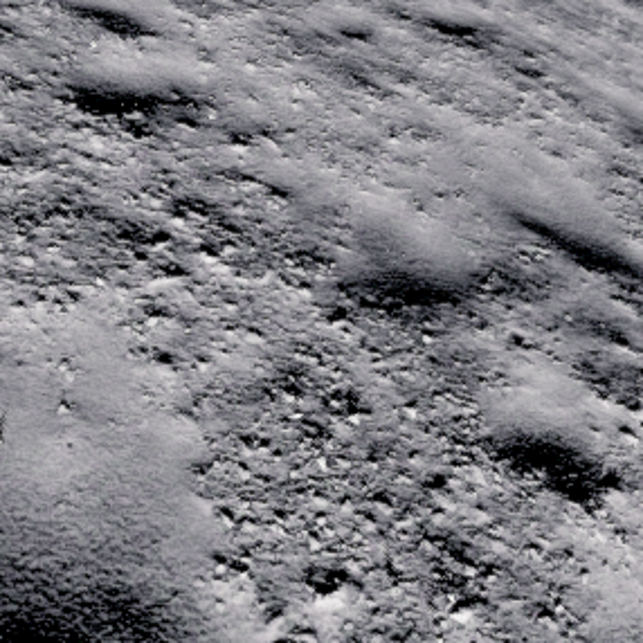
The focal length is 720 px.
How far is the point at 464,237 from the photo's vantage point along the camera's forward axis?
486 cm

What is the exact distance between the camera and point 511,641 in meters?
3.29

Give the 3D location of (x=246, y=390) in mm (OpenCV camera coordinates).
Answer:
(-364, 290, 3494)

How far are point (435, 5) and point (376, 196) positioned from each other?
3670mm

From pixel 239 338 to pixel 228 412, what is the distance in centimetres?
42

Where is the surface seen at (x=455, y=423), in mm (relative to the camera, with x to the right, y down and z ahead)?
(652, 466, 3856)

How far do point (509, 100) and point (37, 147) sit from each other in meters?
4.32

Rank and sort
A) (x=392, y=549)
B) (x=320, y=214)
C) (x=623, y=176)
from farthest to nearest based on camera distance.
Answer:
(x=623, y=176) → (x=320, y=214) → (x=392, y=549)

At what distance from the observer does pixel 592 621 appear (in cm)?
349

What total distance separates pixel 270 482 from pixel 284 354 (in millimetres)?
668

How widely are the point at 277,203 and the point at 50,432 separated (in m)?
1.98

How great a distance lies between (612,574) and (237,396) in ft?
6.13

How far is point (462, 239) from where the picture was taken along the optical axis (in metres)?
4.83

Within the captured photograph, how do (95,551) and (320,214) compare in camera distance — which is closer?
(95,551)

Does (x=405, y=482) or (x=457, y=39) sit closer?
(x=405, y=482)

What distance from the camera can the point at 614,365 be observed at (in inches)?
181

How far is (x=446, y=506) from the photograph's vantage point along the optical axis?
3.55 m

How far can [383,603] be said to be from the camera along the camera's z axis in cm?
317

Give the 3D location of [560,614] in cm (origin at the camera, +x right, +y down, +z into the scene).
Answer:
(98, 117, 345)

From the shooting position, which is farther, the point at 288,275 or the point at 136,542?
the point at 288,275

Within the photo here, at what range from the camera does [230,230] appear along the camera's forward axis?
13.4 feet

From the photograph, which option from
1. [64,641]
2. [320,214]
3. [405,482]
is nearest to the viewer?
[64,641]

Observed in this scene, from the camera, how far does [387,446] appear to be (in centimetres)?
362
